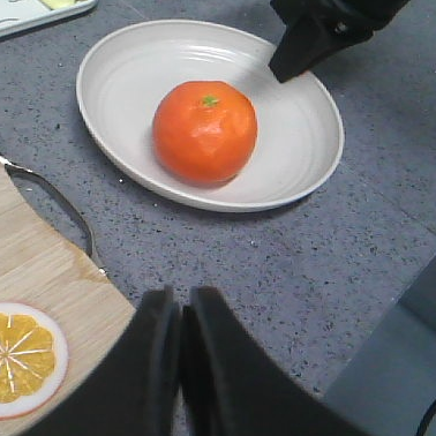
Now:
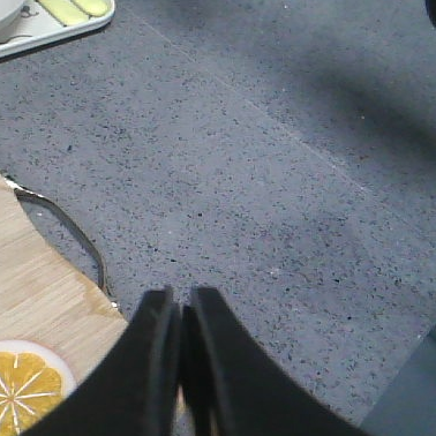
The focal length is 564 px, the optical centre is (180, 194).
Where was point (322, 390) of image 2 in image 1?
[300, 348]
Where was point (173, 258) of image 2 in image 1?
[159, 229]
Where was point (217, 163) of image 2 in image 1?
hidden
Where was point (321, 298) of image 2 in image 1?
[300, 264]
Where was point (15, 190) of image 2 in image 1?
[6, 166]
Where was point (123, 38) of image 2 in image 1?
[109, 21]
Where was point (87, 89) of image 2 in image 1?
[74, 70]
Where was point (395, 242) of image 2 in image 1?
[371, 213]
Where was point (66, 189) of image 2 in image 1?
[55, 165]
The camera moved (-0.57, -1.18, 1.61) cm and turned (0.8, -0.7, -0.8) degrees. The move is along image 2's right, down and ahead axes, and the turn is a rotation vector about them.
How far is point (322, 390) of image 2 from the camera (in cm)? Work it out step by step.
In image 1: (300, 348)
Lens distortion: small
Corrected for the turn = (300, 348) rotated by (-0.8, 0.7, 0.8) degrees = (305, 359)
Parallax in y = 359 − 390 = -31 px
Pixels from centre = 359 − 194 = 165 px
Depth = (focal length × move down − pixels from centre × move ahead) / parallax = (564 × (-1.18) − 165 × 1.61) / (-31) = (-665.52 − 265.65) / (-31) = -931.17 / (-31) = 30.0 cm
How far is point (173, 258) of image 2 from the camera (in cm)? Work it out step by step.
In image 1: (159, 229)
Lens distortion: small
Corrected for the turn = (159, 229) rotated by (-0.8, 0.7, 0.8) degrees = (165, 237)
Parallax in y = 237 − 258 = -21 px
Pixels from centre = 237 − 194 = 43 px
Depth = (focal length × move down − pixels from centre × move ahead) / parallax = (564 × (-1.18) − 43 × 1.61) / (-21) = (-665.52 − 69.23) / (-21) = -734.75 / (-21) = 35.0 cm
